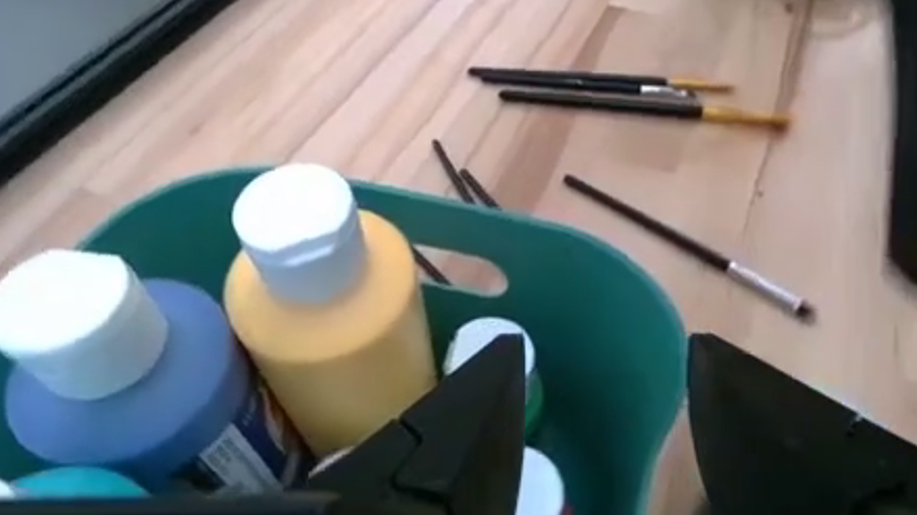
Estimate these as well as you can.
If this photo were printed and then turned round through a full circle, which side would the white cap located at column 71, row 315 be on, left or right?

left

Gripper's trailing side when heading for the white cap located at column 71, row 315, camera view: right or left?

right

